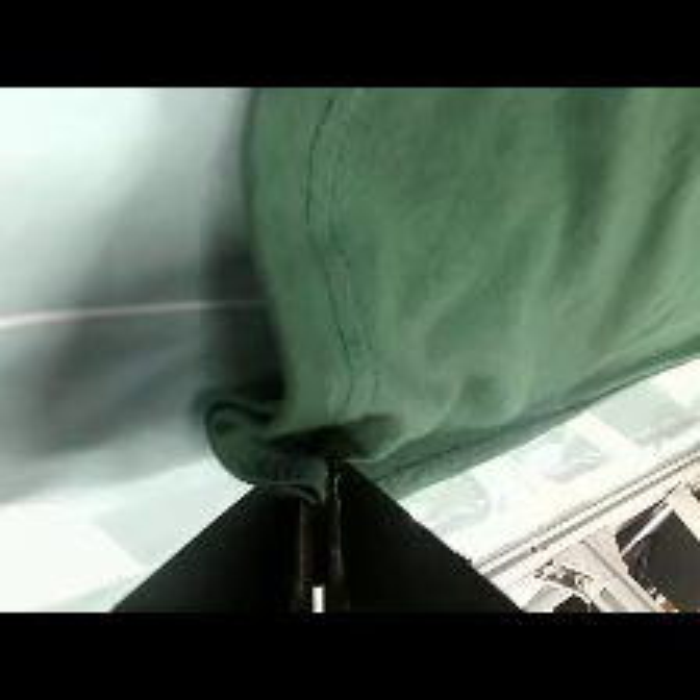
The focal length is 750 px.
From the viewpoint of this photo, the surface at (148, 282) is 114 millimeters away.
